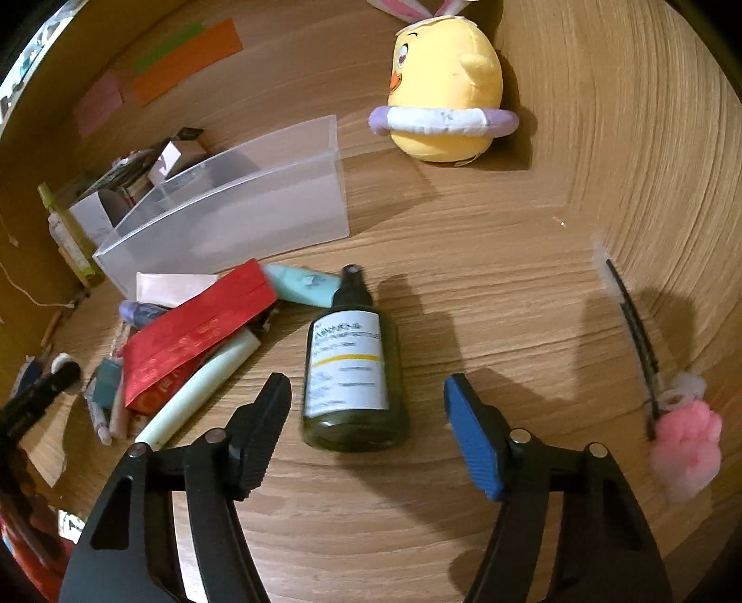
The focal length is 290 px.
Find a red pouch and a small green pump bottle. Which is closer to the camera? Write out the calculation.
Red pouch: at (197, 325), depth: about 15.1 cm
Small green pump bottle: at (354, 392), depth: about 9.6 cm
Comparison: 9.6 < 15.1
Closer to the camera: small green pump bottle
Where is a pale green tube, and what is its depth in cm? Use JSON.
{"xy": [238, 348], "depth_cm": 14.9}
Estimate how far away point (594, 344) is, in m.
0.117
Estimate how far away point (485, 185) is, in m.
0.240
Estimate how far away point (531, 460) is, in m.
0.061
